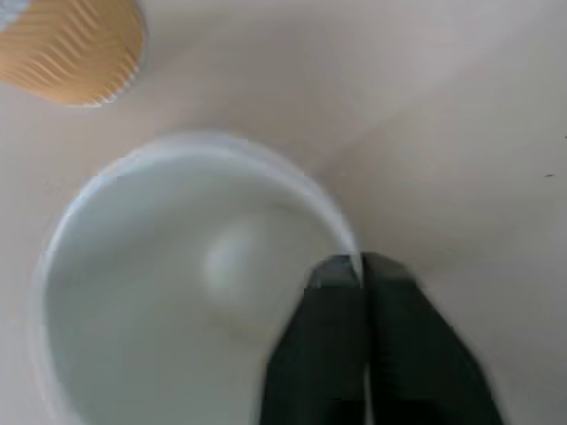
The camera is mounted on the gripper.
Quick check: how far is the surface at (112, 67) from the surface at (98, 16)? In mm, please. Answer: 27 mm
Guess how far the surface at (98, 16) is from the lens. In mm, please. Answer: 159 mm
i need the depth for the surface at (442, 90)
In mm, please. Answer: 182 mm
